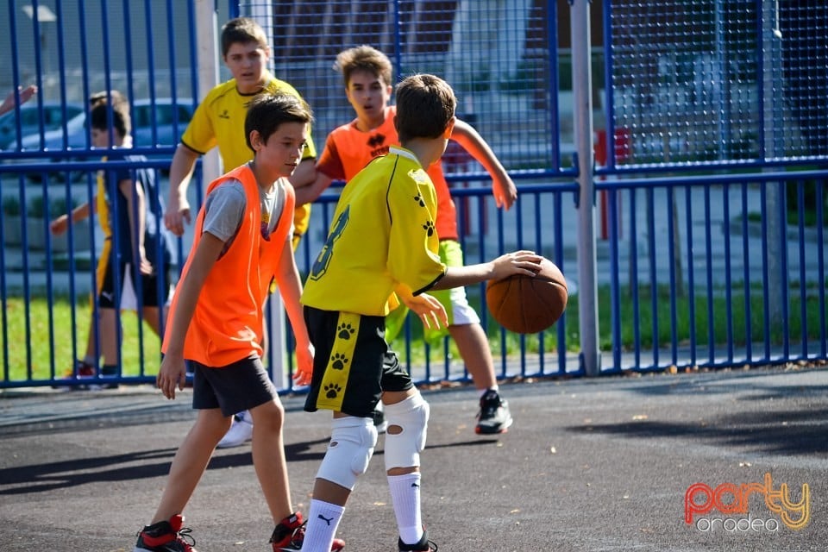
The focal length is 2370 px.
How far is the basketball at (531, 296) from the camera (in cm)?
868.0
